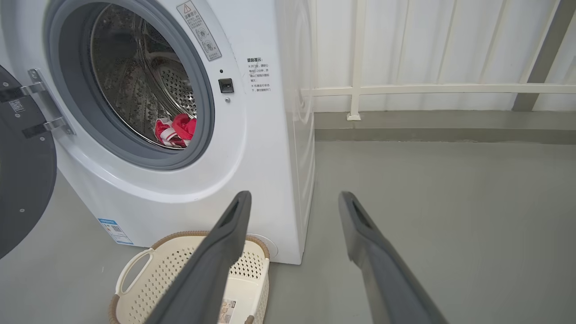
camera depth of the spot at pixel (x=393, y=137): 1094 millimetres.
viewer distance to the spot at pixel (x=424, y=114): 1172 millimetres.
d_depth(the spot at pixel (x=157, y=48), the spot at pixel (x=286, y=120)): 311 millimetres.
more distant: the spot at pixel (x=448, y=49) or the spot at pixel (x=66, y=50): The spot at pixel (x=448, y=49).
